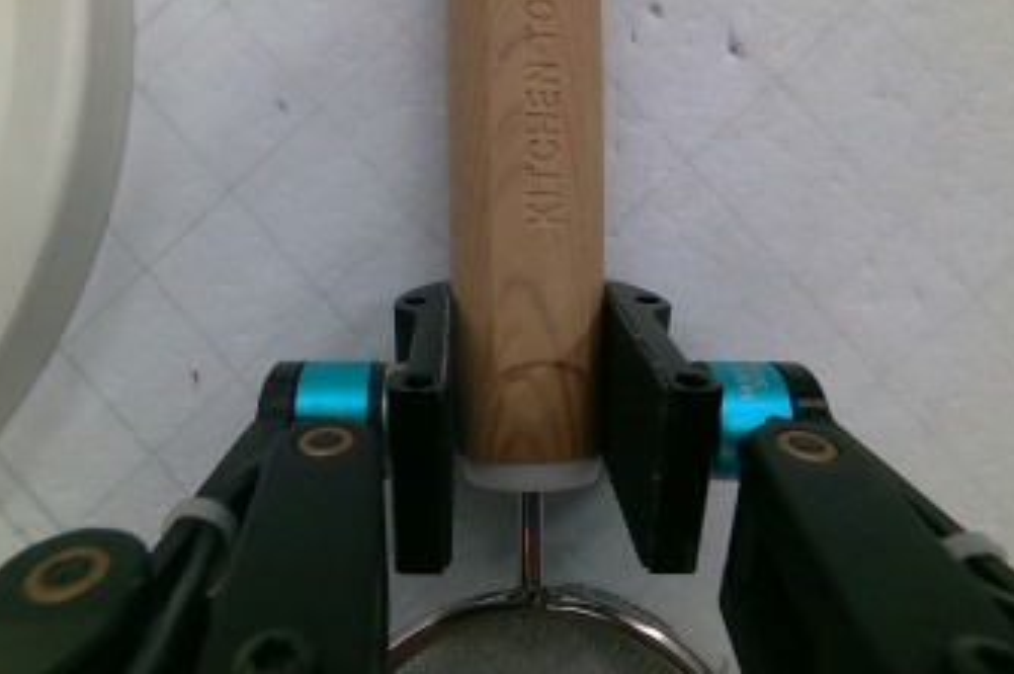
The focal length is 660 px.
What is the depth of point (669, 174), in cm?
10.9
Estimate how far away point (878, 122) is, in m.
0.108
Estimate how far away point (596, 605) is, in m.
0.093
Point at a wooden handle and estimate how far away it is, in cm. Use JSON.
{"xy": [526, 141], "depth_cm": 8.1}
